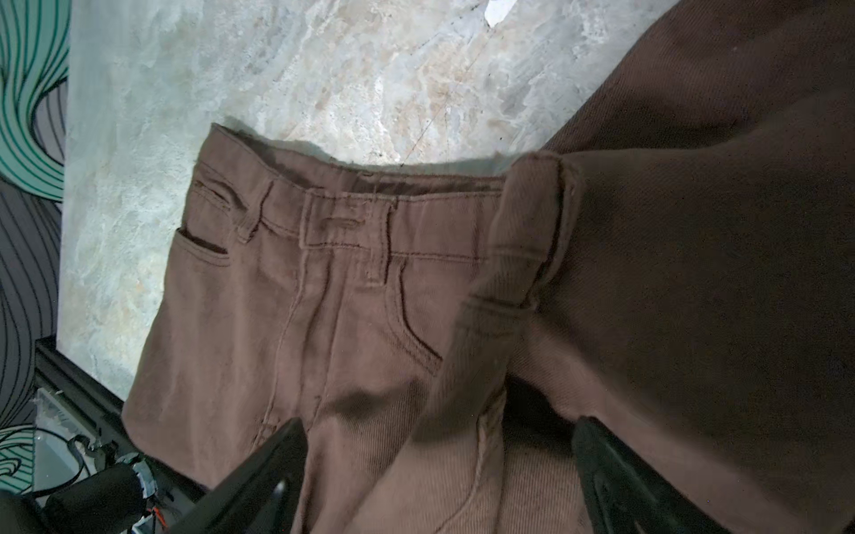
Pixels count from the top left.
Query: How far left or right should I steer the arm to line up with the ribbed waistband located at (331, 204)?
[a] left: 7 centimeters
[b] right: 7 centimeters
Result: a
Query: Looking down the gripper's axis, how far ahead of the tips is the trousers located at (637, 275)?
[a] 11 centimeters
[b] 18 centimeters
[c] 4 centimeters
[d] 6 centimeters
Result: c
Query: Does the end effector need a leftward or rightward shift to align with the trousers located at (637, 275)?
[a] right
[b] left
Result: a
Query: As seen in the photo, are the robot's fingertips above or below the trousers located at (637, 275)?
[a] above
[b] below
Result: b
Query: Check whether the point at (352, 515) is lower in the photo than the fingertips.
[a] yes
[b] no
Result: a
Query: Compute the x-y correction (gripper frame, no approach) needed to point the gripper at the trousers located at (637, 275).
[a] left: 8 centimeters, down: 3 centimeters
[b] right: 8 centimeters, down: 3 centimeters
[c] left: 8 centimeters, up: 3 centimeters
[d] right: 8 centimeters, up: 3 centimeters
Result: d
